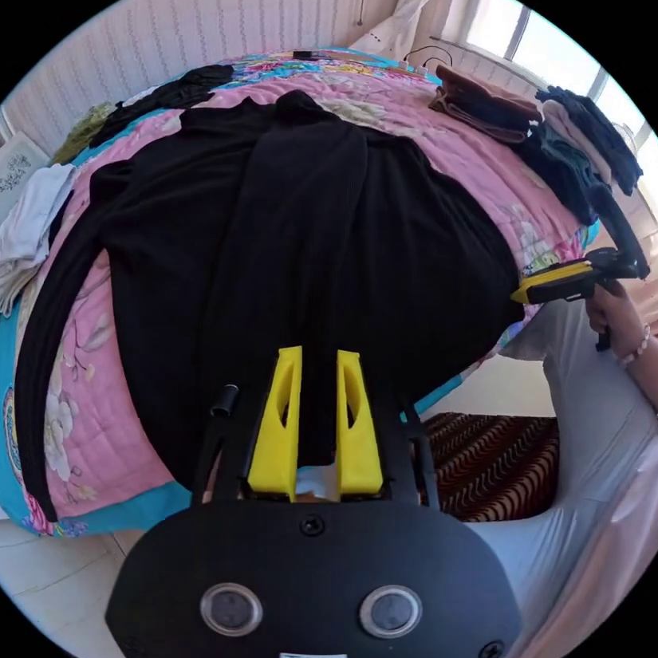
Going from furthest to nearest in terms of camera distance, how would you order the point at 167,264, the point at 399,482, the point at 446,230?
the point at 446,230 → the point at 167,264 → the point at 399,482

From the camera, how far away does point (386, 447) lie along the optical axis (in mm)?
68

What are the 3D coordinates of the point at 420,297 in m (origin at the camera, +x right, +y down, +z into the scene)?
(0.087, -0.030, 0.202)

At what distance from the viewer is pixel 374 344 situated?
19.1 centimetres

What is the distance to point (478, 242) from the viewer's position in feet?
0.732

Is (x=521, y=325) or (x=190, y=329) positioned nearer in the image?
(x=190, y=329)

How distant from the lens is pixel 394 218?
0.212 metres

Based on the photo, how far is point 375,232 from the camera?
0.682ft

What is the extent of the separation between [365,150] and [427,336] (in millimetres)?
233

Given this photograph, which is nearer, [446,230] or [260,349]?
[260,349]

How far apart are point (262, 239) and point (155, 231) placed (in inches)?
4.79

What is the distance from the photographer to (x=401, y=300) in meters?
0.199

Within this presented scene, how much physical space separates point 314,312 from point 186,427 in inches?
5.74

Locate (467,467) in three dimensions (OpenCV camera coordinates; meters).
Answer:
(0.268, 0.256, 0.326)

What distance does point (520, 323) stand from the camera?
257 millimetres

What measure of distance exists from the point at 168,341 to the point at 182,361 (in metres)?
0.023

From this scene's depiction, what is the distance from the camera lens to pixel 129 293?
6.67 inches

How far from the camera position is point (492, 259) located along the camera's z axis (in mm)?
223

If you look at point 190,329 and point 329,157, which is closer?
point 190,329

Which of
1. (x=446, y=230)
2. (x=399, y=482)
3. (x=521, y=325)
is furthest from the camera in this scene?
(x=521, y=325)

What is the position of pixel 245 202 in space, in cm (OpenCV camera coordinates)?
(-8.2, -12.8, 19.7)

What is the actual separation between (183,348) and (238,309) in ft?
0.191

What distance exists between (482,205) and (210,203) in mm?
354
